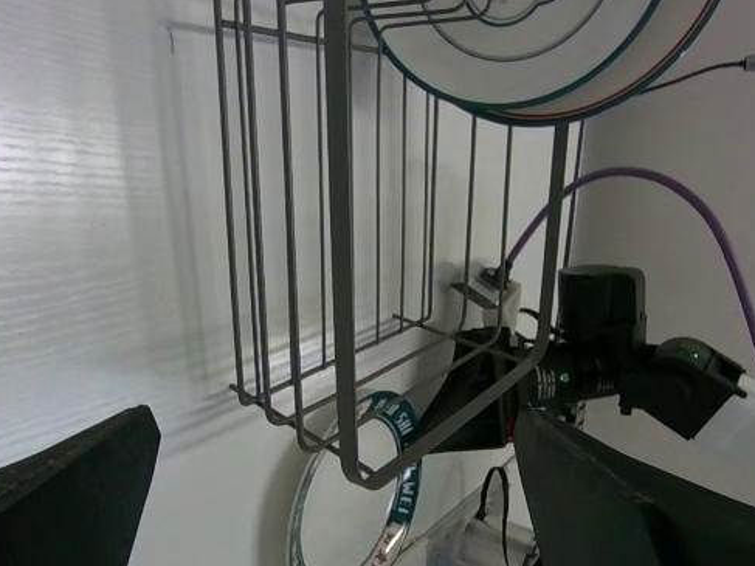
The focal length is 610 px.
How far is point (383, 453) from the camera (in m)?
0.502
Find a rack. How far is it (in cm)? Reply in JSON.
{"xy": [317, 331], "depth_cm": 40.3}
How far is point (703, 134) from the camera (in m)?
0.887
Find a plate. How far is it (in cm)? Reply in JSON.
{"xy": [551, 28], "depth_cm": 36.1}
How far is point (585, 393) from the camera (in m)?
0.530
